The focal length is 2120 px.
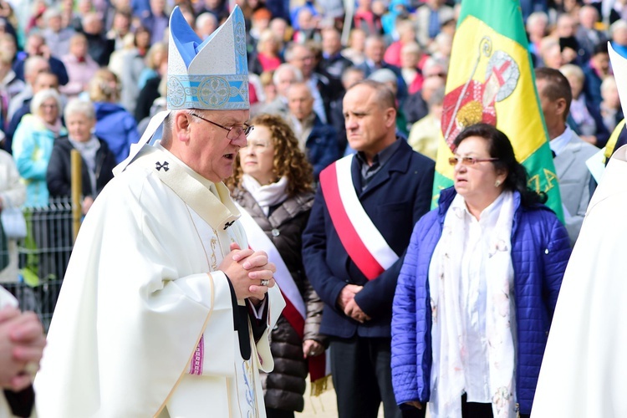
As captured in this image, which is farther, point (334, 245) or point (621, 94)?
point (334, 245)

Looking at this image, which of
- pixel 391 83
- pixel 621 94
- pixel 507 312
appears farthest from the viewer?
pixel 391 83

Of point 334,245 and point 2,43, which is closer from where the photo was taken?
point 334,245

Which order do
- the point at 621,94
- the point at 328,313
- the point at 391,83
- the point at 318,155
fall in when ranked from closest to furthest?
the point at 621,94, the point at 328,313, the point at 318,155, the point at 391,83

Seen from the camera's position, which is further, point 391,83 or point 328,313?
point 391,83

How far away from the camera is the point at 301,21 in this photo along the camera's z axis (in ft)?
106

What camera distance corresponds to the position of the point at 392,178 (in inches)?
476

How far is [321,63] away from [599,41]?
4935mm

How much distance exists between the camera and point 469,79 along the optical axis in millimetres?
12727

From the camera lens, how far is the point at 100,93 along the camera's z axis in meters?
21.7

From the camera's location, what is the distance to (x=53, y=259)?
18.7 m

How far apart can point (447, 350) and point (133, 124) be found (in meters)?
11.4

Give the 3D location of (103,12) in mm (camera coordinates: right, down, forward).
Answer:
(-3305, -3094, 33344)

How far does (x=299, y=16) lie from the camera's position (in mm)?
32625

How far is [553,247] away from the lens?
10.2 meters

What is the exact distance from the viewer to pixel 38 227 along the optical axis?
18641mm

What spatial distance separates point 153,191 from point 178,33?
791 millimetres

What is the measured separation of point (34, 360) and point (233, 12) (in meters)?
3.69

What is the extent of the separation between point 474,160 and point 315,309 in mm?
2113

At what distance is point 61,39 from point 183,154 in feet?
70.3

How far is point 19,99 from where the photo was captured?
938 inches

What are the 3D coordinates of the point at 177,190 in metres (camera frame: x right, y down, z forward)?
(-0.52, -0.07, 8.18)

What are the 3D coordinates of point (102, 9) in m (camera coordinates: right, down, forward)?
(-3.32, -3.14, 33.37)
